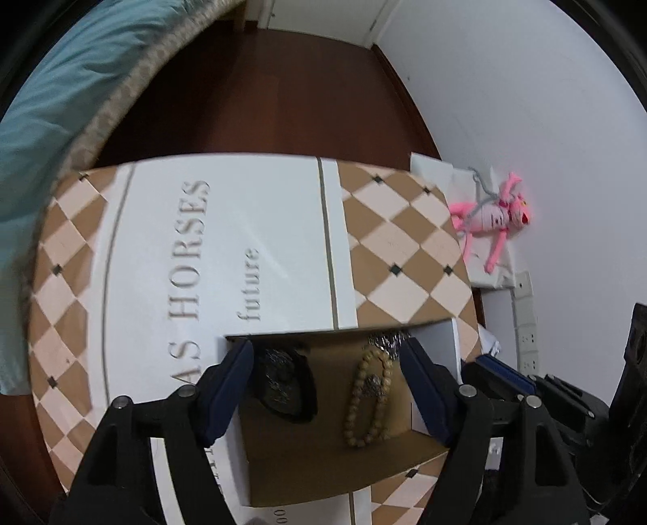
### how about the surface at (223, 464), is it farther than 6.8 centimeters from the camera
yep

### what depth is the surface at (442, 355) at
Use cm. Reply in plain English.
Estimated at 19 centimeters.

### Can you tell if the surface at (418, 437) is more than 42 centimeters away from the camera?
nope

### Looking at this photo, is the surface at (406, 466) farther from the camera than the surface at (207, 247)?
nope

### Distance from camera to the surface at (278, 466): does it exceed 30 centimeters?
nope

### i need the depth for the surface at (302, 377)
Use cm. Reply in plain English.
Depth: 19 centimeters.

